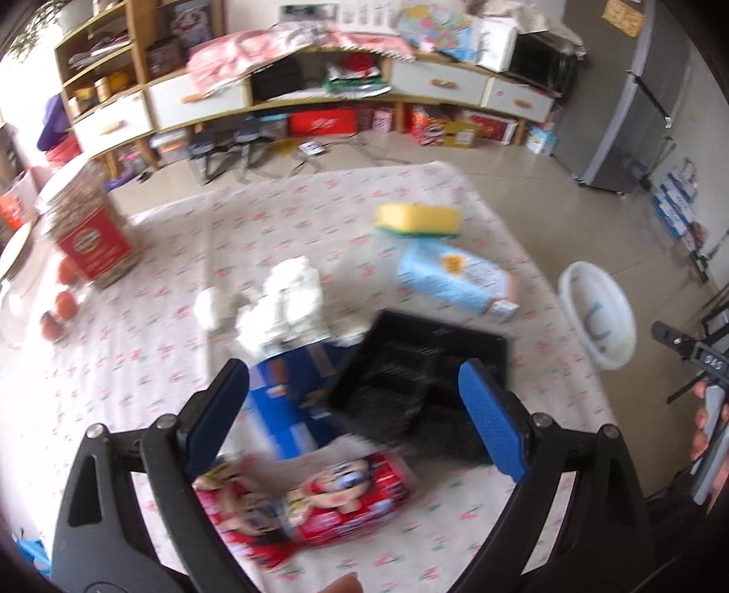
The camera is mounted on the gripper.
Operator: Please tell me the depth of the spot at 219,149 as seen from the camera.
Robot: Around 87.1 cm
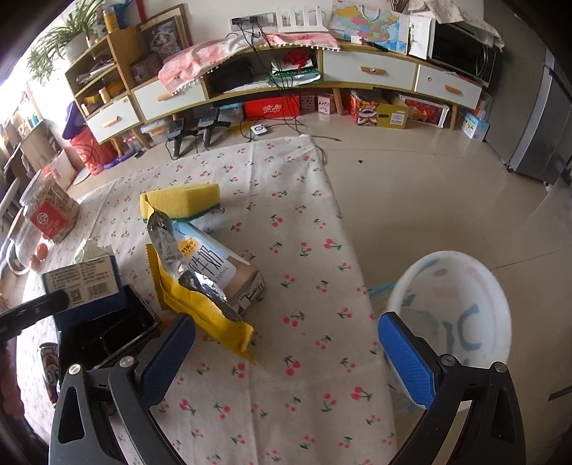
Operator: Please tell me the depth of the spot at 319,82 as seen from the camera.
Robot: Around 77.5 cm
